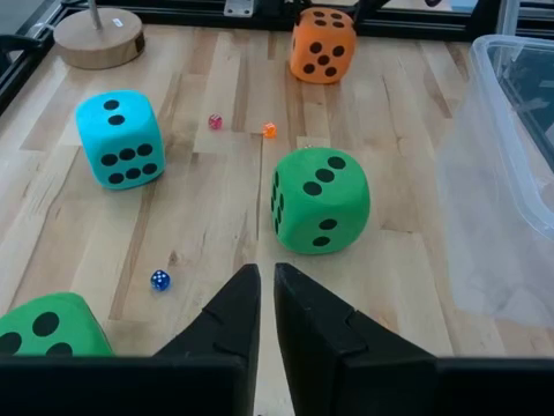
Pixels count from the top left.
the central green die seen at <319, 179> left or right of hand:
right
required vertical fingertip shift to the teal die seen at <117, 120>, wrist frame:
up 0.01 meters
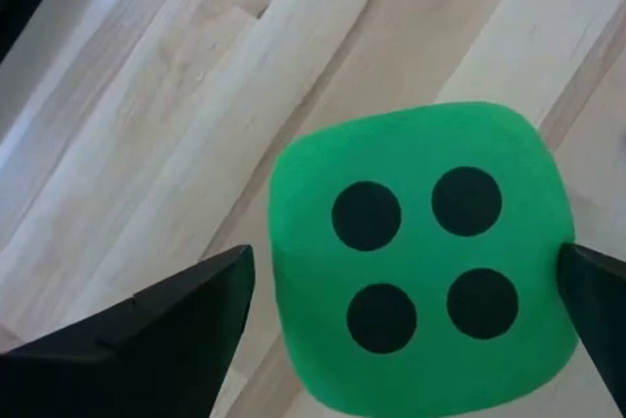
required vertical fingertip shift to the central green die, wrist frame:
up 0.01 meters
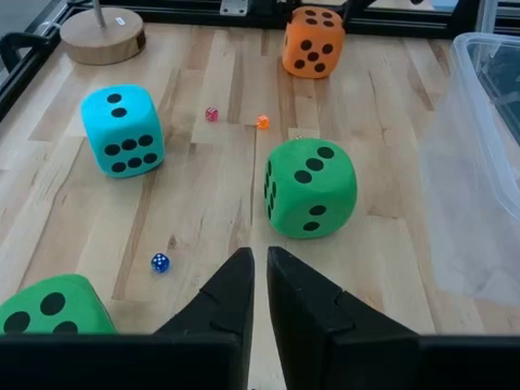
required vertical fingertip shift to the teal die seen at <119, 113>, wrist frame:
up 0.01 meters
